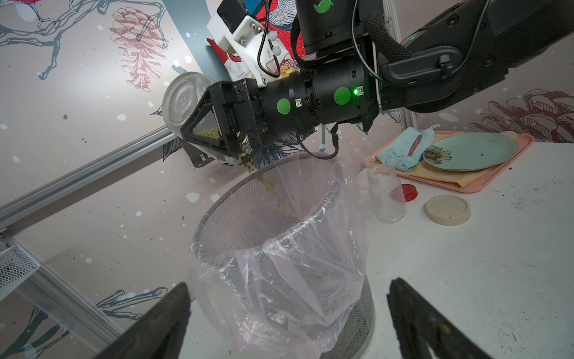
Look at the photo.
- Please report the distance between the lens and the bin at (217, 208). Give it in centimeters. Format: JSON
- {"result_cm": 35.8}
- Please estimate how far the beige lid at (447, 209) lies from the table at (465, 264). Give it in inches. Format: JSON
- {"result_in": 4.9}
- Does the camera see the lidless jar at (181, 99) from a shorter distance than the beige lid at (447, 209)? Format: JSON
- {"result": true}
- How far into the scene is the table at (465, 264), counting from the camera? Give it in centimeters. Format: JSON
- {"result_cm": 36.2}
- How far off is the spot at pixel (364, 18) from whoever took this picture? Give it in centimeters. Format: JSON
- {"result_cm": 16.7}
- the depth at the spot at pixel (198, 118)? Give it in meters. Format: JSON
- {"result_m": 0.220}
